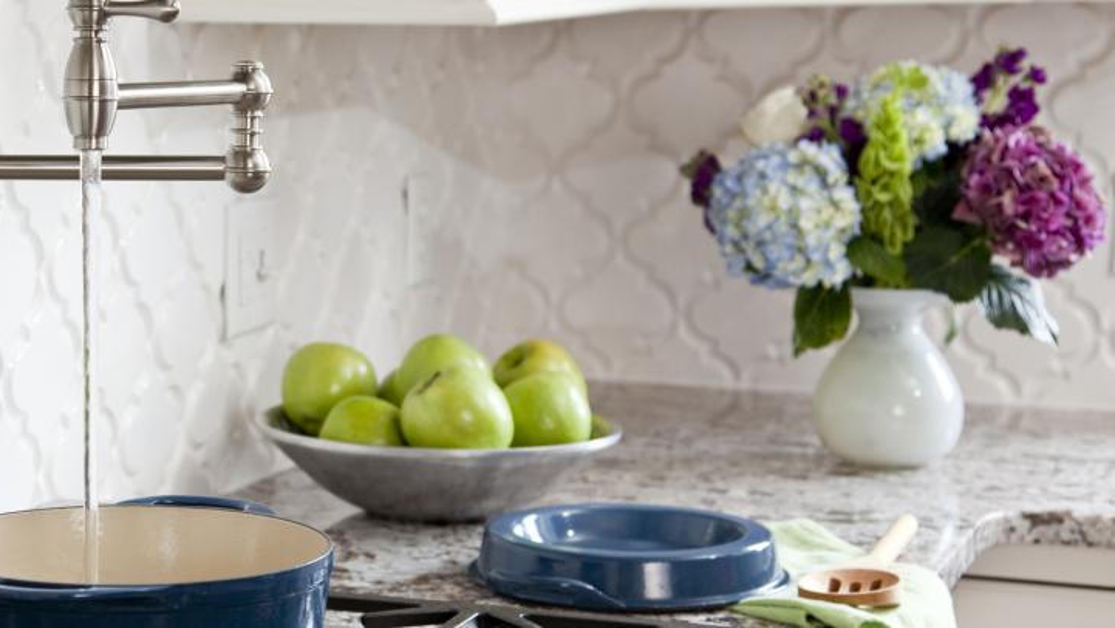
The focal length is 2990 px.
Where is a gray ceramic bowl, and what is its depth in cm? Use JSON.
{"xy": [433, 474], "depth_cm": 222.7}
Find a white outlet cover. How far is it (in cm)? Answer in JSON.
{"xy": [249, 269], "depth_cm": 244.2}
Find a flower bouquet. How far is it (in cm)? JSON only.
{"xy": [902, 194], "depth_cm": 245.4}
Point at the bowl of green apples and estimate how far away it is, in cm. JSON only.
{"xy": [436, 426], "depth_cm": 221.5}
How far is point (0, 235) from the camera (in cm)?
210.3
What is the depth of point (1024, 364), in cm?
281.4
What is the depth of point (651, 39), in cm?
290.2
